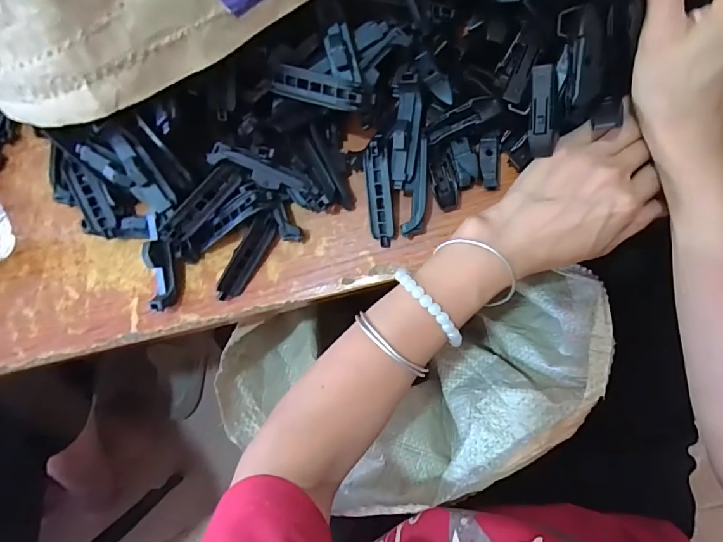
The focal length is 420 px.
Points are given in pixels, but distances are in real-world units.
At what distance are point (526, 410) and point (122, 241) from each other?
0.344m

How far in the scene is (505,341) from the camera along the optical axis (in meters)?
0.397

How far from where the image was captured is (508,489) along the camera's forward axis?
0.360 m

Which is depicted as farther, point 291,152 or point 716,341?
point 291,152

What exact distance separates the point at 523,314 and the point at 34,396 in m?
0.584

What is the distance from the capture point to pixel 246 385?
0.403 m

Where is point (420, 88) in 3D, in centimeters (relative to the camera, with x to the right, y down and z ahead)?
(4.1, -12.5, 28.9)

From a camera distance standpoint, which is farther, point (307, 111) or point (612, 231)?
point (307, 111)

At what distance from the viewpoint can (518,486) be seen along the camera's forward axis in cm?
36.1

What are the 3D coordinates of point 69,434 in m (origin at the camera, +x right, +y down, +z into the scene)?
(-0.410, 0.233, 0.646)

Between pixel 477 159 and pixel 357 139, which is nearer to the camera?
pixel 477 159

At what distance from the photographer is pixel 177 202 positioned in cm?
31.3

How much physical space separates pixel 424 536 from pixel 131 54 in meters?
0.335

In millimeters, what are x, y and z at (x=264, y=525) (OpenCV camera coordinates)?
(-46, 125, 214)

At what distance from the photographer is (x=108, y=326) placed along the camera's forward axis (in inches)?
13.51

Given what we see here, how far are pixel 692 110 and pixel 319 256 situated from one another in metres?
0.248

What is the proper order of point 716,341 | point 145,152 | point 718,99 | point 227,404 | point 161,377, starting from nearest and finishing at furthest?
point 718,99 → point 716,341 → point 145,152 → point 227,404 → point 161,377

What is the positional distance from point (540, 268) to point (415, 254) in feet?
0.288

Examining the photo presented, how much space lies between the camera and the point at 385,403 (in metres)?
0.269

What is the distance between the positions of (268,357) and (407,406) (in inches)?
5.83

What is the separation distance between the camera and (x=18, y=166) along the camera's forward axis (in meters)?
0.375

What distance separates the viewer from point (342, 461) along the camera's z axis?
0.264 meters

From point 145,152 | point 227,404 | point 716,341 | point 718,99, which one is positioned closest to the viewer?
point 718,99
